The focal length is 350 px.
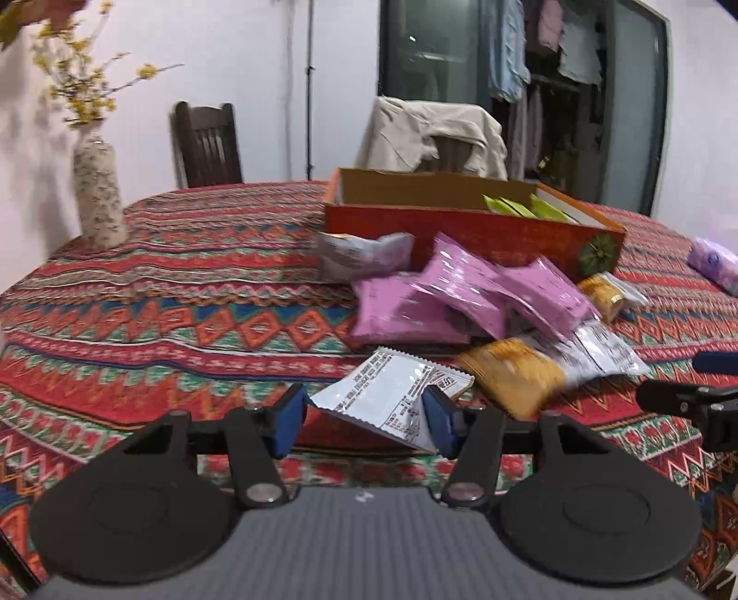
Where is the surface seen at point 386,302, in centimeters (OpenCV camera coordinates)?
(1.4, -0.3, 24.2)

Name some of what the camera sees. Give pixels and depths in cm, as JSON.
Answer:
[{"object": "yellow packet", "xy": [512, 372], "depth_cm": 18.6}, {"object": "orange cardboard box", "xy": [461, 231], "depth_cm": 29.1}, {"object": "white snack packet", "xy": [392, 397], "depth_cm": 14.6}, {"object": "patterned tablecloth", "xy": [185, 323], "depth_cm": 24.3}]

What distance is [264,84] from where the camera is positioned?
1.290 metres

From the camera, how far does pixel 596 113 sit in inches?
106.23

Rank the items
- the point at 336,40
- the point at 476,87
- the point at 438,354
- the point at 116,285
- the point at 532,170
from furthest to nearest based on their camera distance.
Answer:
the point at 532,170, the point at 476,87, the point at 336,40, the point at 116,285, the point at 438,354

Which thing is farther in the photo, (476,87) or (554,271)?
(476,87)

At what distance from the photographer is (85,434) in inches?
5.64

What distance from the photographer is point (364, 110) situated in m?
1.721

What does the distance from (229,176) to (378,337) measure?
1058 mm

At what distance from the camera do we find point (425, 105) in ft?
3.648

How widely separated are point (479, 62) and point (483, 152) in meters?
1.085

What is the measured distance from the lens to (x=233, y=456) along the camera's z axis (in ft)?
0.233

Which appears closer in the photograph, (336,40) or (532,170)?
(336,40)

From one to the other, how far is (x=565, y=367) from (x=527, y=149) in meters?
3.426

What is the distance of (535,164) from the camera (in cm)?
295.1

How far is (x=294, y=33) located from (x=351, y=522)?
1994 millimetres

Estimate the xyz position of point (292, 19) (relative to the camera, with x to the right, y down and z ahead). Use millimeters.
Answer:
(-385, -1504, 1309)

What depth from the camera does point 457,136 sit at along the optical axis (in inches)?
44.56
